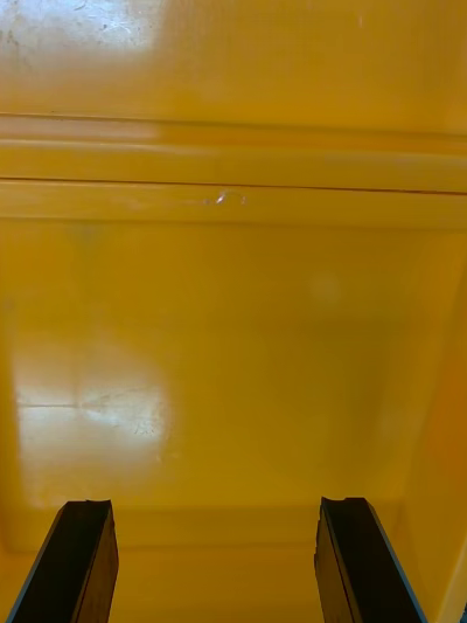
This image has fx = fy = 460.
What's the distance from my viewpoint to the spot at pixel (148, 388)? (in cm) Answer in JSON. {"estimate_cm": 29.2}
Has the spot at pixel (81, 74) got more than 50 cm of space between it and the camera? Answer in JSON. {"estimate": false}
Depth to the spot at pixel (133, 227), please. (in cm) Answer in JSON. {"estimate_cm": 24.7}
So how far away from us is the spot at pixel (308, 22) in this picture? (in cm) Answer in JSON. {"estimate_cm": 21.5}
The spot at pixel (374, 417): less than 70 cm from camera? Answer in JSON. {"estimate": true}
